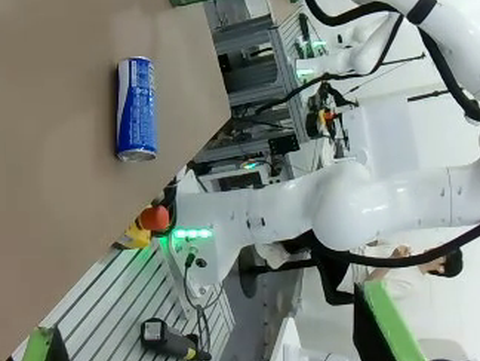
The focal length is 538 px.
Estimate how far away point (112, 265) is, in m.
0.86
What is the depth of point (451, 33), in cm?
79.4
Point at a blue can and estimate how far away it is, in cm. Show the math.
Location: (138, 110)
Endpoints: (136, 56), (136, 160)
Size in the image = 160 - 56 = 104 px
Actual size ≈ 13.7 cm
Depth = focal length × actual size / size in the image = 538 × 13.7 / 104 = 70.9 cm
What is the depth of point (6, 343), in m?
0.46
